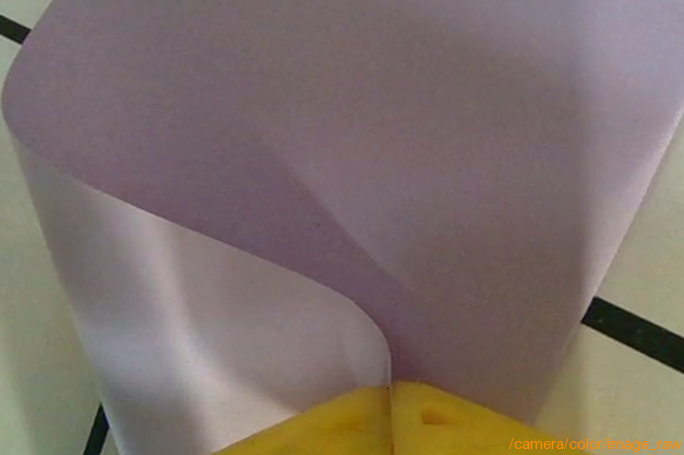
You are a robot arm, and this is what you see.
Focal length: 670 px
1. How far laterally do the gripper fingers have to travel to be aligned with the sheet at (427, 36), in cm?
0.5 right
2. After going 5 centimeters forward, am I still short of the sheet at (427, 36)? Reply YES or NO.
NO
